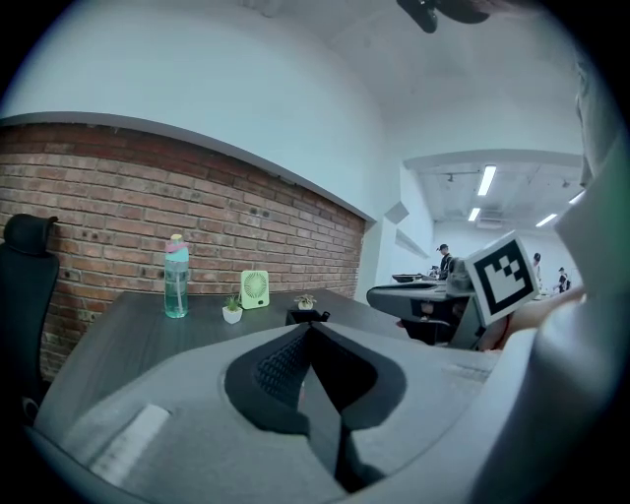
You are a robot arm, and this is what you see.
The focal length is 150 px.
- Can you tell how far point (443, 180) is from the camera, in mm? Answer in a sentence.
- Point (443, 180) sits 2617 mm from the camera.
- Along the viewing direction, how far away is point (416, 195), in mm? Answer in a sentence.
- The range from the camera to point (416, 195) is 2566 mm.
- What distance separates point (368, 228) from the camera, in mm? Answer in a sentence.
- The z-distance from the camera to point (368, 228) is 1464 mm.
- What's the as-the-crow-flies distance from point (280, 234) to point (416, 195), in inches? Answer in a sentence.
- The straight-line distance between point (280, 234) and point (416, 195) is 119.5 in.
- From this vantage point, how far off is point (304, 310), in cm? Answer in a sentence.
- Measured from the camera, point (304, 310) is 40.9 cm away.
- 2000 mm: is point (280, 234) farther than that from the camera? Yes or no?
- no
